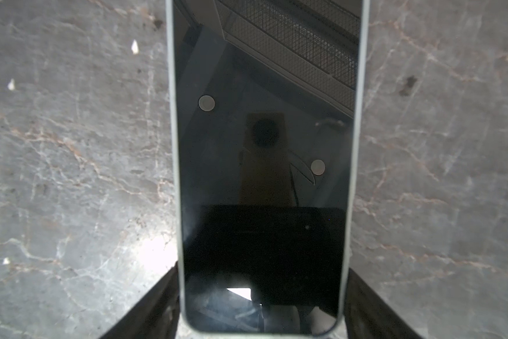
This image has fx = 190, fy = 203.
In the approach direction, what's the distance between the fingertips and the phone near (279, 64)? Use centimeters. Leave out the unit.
2.3
